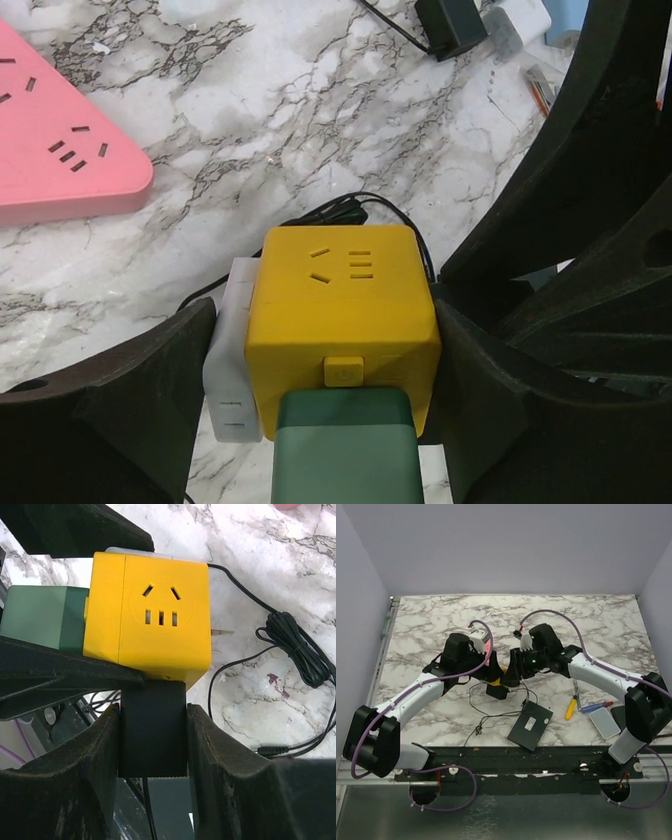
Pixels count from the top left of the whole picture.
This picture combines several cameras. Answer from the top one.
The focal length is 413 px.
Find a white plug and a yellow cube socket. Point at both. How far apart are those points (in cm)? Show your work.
White plug: at (233, 367), depth ≈ 12.8 cm
Yellow cube socket: at (341, 315), depth ≈ 12.5 cm
Gap in the image plane ≈ 3.8 cm
Depth gap = 12.8 - 12.5 = 0.3 cm
Distance = √(gap in the image plane² + depth gap²) = √(3.8² + 0.3²) = 3.8 cm
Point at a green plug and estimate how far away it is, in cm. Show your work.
Location: (346, 446)
Edges: (274, 445), (417, 445)
Size in pixels = 417 - 274 = 143 px
Physical size ≈ 4.0 cm
Depth = focal length · physical size / size in pixels = 413 · 4.0 / 143 = 11.6 cm
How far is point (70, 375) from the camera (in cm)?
8.2
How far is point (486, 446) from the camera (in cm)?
8.6
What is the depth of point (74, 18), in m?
0.229
